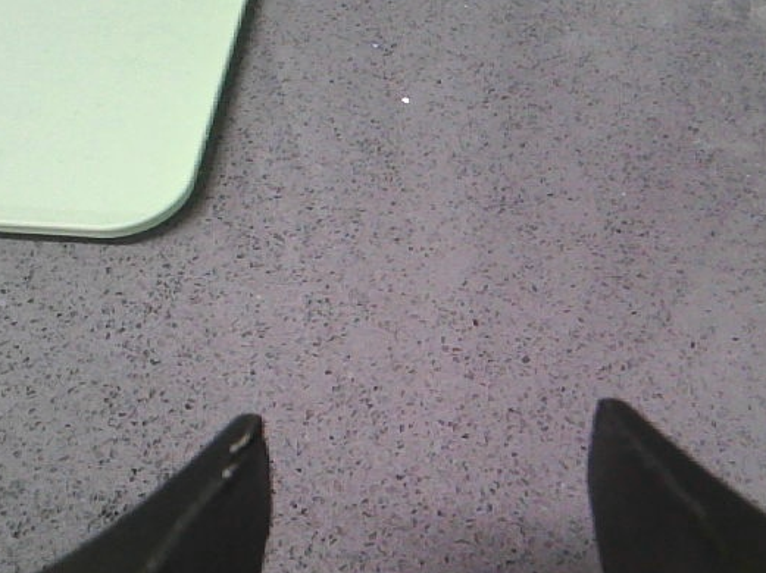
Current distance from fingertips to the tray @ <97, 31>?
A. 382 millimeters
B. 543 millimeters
A.
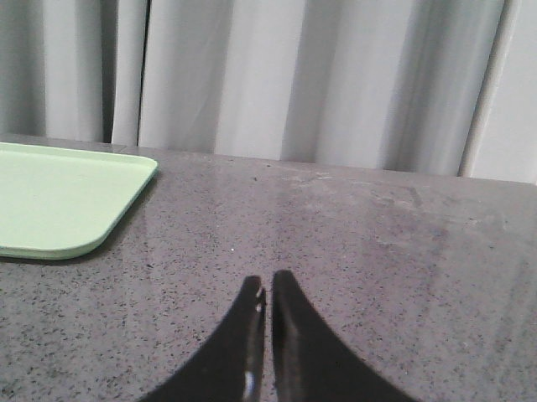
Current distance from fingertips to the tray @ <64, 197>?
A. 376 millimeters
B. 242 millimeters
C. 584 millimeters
A.
